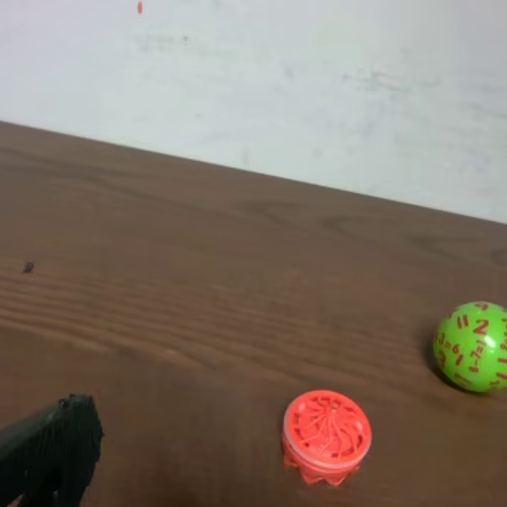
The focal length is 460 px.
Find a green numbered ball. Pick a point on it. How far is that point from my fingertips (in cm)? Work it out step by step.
Where the fingertips would meet: pixel (305, 420), depth ~ 9.5 cm
Green numbered ball: pixel (482, 338), depth ~ 31.6 cm
Forward = object depth - fingertip depth = 31.6 - 9.5 = 22.1 cm
Right of the fingertips ~ 11.9 cm
Down from the fingertips ~ 2.2 cm
Total distance = sqrt(forward**2 + right**2 + down**2) = sqrt(22.1**2 + 11.9**2 + 2.2**2) = 25.2 cm
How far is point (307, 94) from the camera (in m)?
0.537
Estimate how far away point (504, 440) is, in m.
0.316
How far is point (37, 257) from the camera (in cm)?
37.3
